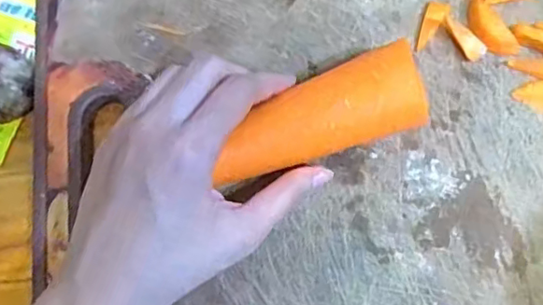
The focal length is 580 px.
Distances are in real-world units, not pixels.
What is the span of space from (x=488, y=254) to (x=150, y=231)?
16.3cm

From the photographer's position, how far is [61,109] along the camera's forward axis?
1.111ft

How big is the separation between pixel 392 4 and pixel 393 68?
7.4 centimetres

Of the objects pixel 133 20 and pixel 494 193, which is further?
pixel 133 20

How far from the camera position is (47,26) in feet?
1.165

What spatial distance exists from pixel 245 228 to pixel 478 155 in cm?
12.9

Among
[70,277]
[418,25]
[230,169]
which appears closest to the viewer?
[70,277]

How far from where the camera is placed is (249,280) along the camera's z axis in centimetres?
29.3

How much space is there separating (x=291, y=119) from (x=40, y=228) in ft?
0.482

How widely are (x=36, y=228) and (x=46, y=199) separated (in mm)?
16

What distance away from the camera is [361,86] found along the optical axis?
0.271 m

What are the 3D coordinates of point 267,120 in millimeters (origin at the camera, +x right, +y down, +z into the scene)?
(0, -15, 284)

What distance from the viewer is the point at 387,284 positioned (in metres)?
0.282

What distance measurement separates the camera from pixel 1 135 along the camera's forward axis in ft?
1.160

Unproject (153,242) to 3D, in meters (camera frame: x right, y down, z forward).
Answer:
(-0.048, 0.038, 0.246)

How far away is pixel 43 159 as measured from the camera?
1.086ft

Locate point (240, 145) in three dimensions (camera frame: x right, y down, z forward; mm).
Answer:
(-13, -3, 285)

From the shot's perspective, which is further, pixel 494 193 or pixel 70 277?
pixel 494 193

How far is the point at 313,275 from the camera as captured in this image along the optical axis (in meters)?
0.290

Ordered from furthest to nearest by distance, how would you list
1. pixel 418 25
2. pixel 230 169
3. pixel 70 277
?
1. pixel 418 25
2. pixel 230 169
3. pixel 70 277

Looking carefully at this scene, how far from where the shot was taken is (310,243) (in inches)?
11.62

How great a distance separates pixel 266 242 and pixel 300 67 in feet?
0.326

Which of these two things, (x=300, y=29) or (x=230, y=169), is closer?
(x=230, y=169)
